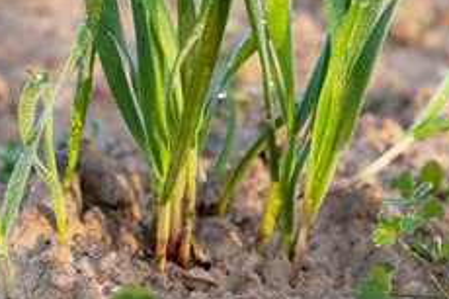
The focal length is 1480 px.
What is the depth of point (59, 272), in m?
0.33
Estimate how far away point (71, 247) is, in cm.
33.9
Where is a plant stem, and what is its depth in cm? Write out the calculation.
Pixel: (188, 212)
Edges: (184, 266), (194, 149)
Apparent span = √((194 − 184)² + (266 − 149)²) = 117 px
Real span ≈ 2.7 cm
Distance = focal length × real span ÷ apparent span = 1480 × 2.7 ÷ 117 = 34.2 cm
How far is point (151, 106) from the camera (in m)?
0.33
